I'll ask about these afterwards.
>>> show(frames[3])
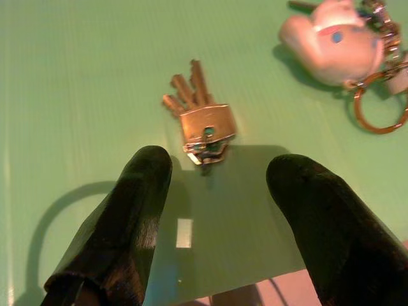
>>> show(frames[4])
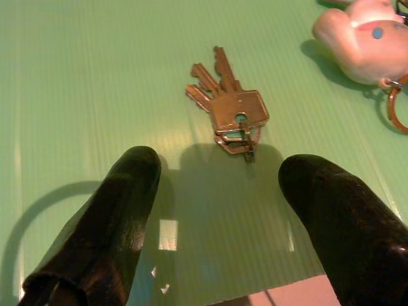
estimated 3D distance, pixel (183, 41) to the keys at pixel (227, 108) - 5.3 cm
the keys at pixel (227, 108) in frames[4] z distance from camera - 12.8 cm
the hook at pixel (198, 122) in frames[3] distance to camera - 13.3 cm
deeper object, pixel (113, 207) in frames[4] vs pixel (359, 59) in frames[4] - pixel (359, 59) in frames[4]
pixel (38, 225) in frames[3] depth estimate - 13.1 cm
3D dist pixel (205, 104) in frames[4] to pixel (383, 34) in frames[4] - 8.6 cm
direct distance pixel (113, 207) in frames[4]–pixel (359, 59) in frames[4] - 12.2 cm
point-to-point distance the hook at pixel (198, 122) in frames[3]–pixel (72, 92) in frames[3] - 8.1 cm
